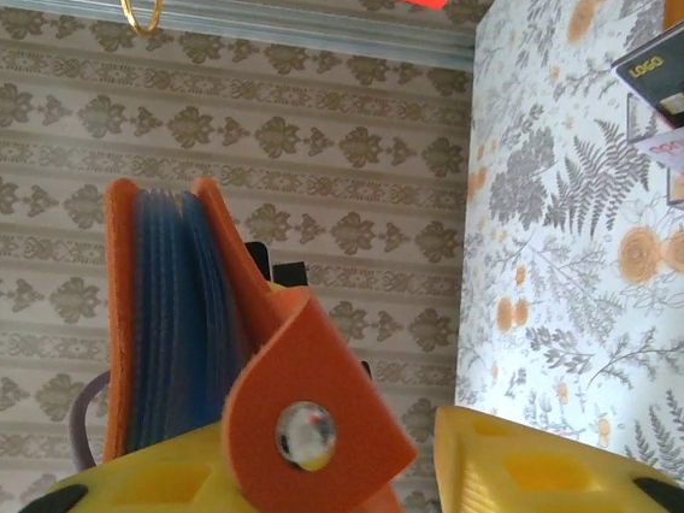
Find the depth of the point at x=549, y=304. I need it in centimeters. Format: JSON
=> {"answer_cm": 43.5}
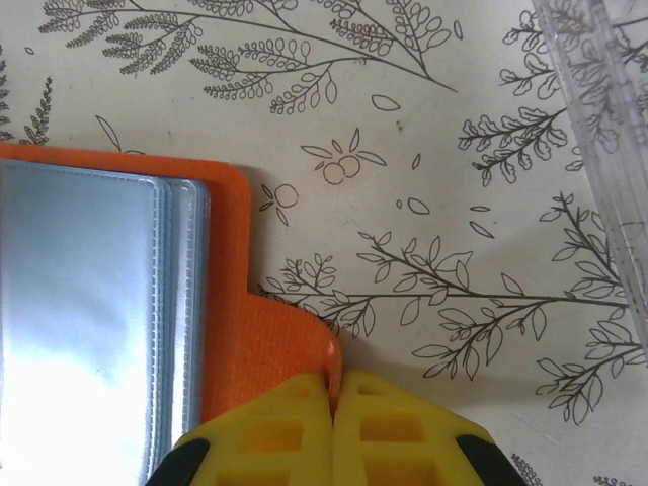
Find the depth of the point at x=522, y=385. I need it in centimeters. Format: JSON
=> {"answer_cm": 8.5}
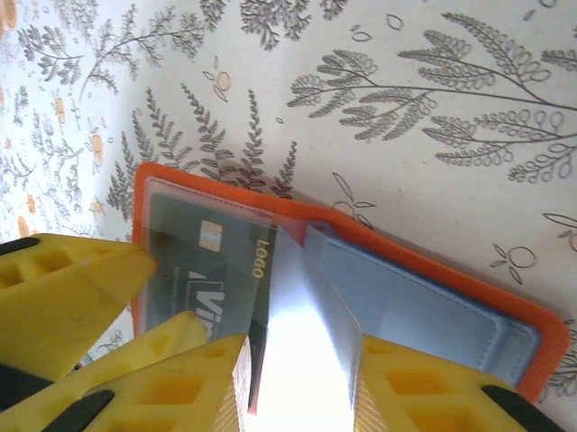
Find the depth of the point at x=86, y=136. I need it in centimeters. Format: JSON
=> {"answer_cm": 23.1}
